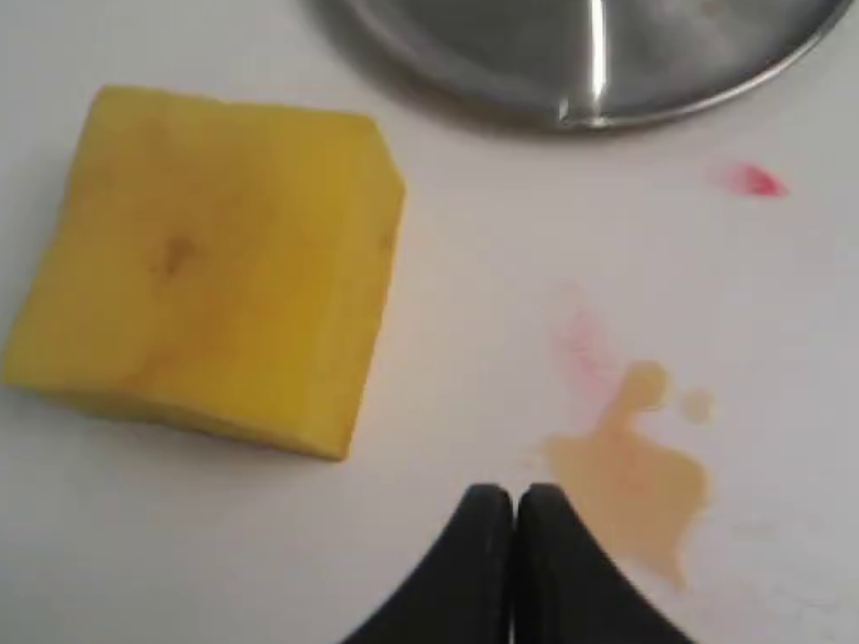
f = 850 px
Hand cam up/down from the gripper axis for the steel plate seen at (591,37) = up
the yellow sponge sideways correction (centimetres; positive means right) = -9.3
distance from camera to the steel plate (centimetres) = 37.0
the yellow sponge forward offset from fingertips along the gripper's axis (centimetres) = 16.9
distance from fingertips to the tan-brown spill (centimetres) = 20.5
